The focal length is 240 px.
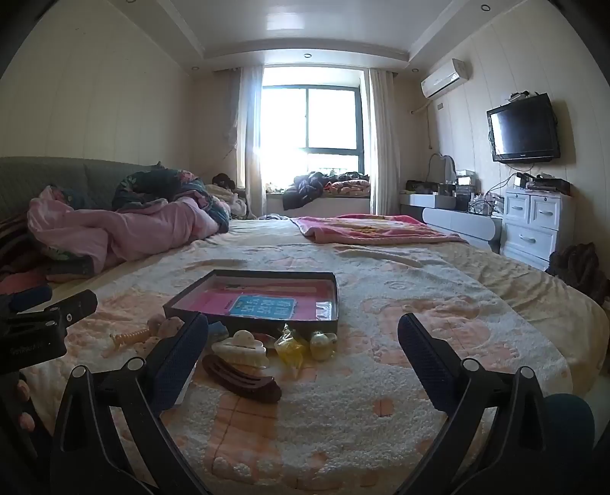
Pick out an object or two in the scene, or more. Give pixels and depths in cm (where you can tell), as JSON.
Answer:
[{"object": "shallow dark box", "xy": [252, 315]}, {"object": "brown clip", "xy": [240, 377], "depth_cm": 23.6}, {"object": "pink blanket", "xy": [365, 228]}, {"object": "wall television", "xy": [523, 130]}]

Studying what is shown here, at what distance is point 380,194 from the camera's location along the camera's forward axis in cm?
287.2

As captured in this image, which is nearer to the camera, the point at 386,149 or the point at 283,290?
the point at 283,290

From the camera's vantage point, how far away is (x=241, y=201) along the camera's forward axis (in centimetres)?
257.4

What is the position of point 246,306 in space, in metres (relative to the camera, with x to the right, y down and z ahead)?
(-0.111, 0.111, 0.445)

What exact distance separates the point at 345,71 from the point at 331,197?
79.45 inches

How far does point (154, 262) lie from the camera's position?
74.6 centimetres

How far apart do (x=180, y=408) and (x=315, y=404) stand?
5.83 inches

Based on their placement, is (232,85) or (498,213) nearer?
(498,213)

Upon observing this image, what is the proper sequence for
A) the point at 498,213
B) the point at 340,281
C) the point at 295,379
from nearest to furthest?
the point at 295,379 → the point at 340,281 → the point at 498,213

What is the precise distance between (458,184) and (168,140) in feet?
11.108

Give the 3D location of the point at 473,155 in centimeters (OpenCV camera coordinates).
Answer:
(179.1, -99.4, 181.7)

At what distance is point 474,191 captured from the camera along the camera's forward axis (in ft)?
6.084

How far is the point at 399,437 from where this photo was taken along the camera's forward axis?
0.507ft

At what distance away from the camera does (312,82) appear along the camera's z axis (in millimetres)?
3091

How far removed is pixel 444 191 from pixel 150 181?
9.156ft

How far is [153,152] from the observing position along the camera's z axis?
201.4cm

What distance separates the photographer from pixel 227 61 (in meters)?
2.285
